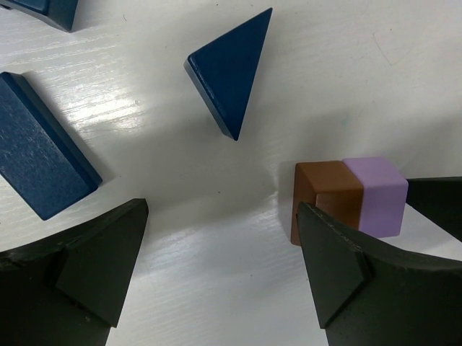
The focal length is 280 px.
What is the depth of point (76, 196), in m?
0.13
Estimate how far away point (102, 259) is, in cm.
10.2
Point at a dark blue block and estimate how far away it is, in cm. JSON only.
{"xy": [44, 166], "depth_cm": 12.3}
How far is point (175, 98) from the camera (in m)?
0.14
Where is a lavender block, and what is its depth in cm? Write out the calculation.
Position in the image: (385, 187)
Endpoints: (372, 157), (390, 235)
Span in the image = √((390 − 372)² + (235 − 157)²) = 80 px
Real span ≈ 4.8 cm
Depth = focal length × real span / span in the image = 280 × 4.8 / 80 = 16.8 cm
